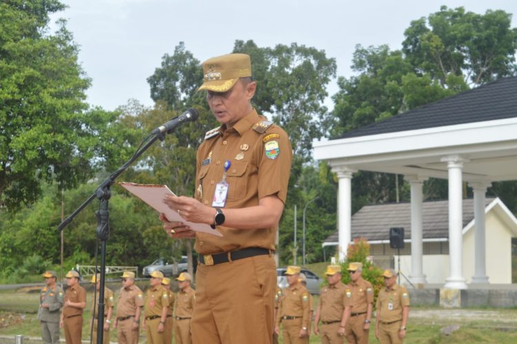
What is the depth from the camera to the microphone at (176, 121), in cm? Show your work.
Edge pixels: (154, 133), (197, 111)
True span parallel to the image plane ≈ 26.5 cm
Span in the image = √((197 - 154)² + (133 - 111)²) = 48 px
Focal length ≈ 910 px
Depth = focal length × true span / span in the image = 910 × 26.5 / 48 = 502.4 cm
